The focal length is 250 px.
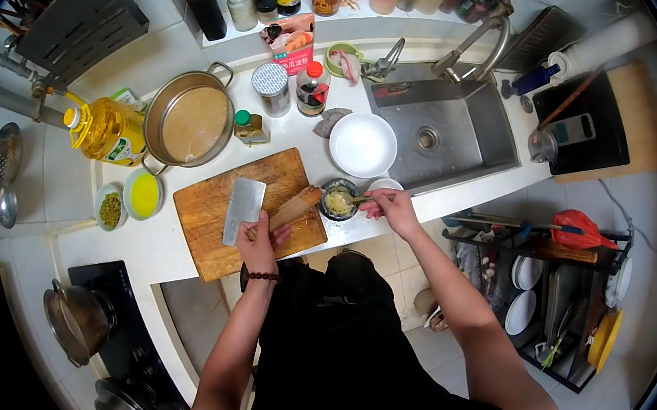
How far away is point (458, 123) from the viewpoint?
3.184 ft

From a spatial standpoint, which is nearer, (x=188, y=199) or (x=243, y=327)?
(x=243, y=327)

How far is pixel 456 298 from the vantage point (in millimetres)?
378

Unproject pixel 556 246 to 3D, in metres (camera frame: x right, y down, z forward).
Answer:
(0.859, 0.166, 0.635)

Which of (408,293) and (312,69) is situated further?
(408,293)

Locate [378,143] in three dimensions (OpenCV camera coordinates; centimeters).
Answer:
(13.0, -15.9, 61.9)

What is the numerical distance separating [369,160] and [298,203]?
0.24 meters

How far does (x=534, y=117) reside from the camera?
2.553ft

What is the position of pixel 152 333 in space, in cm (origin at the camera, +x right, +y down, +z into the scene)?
(-63.0, 46.6, 63.8)

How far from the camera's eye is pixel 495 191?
2.505ft

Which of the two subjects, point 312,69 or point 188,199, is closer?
point 312,69

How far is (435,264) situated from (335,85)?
580mm

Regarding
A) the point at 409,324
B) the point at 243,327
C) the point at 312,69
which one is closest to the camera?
the point at 243,327

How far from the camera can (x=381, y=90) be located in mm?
787

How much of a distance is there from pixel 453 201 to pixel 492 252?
0.74 m

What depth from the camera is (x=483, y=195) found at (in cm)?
75.0

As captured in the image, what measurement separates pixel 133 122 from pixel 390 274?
1520 mm

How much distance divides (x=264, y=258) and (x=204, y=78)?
54.9cm

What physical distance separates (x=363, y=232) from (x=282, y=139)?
1.152ft

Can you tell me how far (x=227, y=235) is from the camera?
24.68 inches

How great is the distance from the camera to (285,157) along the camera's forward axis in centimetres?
65.6

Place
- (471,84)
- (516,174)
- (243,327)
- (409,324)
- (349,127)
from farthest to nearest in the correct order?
(409,324)
(471,84)
(516,174)
(349,127)
(243,327)

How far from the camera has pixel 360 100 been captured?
70.3 cm
